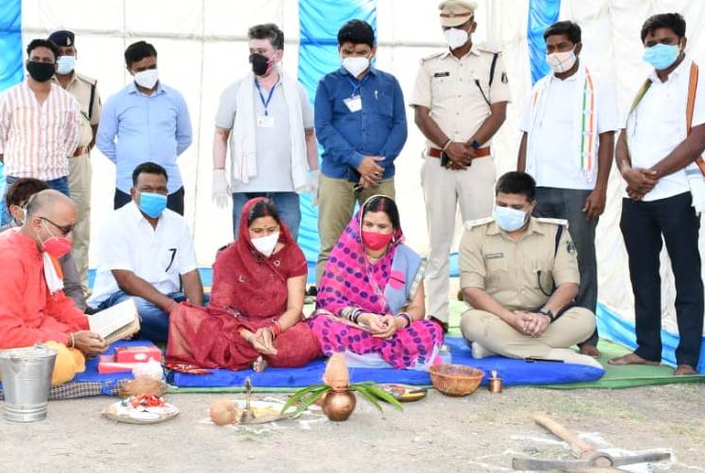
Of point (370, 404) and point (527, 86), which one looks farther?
point (527, 86)

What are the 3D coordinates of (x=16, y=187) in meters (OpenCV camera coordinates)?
(-1.72, -0.25, 4.65)

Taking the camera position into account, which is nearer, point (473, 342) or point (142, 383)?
point (142, 383)

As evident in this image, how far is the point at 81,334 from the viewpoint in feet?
13.6

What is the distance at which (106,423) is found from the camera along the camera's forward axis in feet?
12.1

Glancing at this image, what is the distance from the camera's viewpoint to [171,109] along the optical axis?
5757mm

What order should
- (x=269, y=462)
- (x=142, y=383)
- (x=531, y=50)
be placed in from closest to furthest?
(x=269, y=462)
(x=142, y=383)
(x=531, y=50)

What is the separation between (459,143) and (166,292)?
1915 mm

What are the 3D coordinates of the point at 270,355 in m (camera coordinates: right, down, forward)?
(-0.40, 0.58, 4.45)

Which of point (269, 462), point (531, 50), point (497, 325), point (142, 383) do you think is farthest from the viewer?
point (531, 50)

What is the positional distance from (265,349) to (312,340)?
0.88 feet

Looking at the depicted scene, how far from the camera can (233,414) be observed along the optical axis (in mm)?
3659

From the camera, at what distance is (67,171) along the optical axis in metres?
5.68

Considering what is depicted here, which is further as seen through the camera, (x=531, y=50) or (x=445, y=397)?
(x=531, y=50)

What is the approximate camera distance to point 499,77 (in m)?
5.51

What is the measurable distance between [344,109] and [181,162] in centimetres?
282

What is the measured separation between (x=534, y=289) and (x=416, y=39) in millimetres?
4053

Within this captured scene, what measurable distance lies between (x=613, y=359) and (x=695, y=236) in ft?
2.75

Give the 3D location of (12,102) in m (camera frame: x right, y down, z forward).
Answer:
(-2.04, -0.81, 5.45)

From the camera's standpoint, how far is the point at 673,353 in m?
5.02

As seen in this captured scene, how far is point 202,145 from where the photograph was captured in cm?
802

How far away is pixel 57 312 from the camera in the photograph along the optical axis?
4.33 meters

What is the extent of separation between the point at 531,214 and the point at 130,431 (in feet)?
8.18
